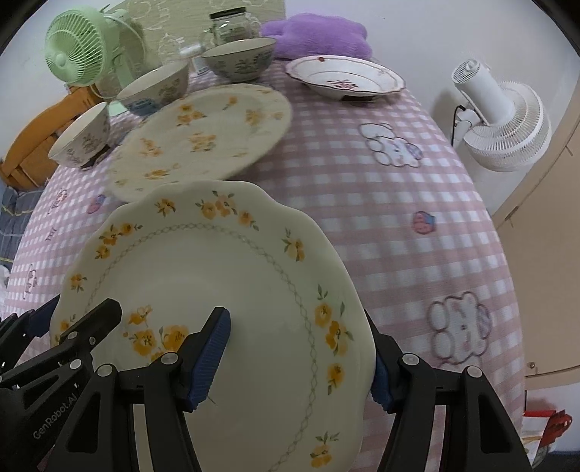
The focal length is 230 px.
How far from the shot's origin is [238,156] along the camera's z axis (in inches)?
6.88

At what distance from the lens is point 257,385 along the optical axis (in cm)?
9.9

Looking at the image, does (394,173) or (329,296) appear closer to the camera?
(329,296)

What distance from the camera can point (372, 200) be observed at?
0.610 ft

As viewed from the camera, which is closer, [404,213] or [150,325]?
[150,325]

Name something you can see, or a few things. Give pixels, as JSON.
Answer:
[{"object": "white fan", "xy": [499, 118]}]

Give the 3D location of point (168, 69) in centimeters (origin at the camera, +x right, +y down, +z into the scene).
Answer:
(-20.4, -28.8, 28.4)

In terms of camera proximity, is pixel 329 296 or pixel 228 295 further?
pixel 228 295

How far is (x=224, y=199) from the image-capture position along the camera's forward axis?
0.444ft

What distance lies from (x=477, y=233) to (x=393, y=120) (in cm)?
17.5

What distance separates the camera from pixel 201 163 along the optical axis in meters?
0.21

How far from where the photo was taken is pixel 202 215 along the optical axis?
0.465ft

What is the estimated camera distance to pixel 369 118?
0.833ft

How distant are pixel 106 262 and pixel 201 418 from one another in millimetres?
129

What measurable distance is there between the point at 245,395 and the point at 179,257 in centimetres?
9.3

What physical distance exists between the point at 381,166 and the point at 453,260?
10.9 centimetres

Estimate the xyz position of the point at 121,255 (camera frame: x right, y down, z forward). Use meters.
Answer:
(-0.125, 0.012, 0.140)

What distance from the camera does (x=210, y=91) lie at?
10.14 inches
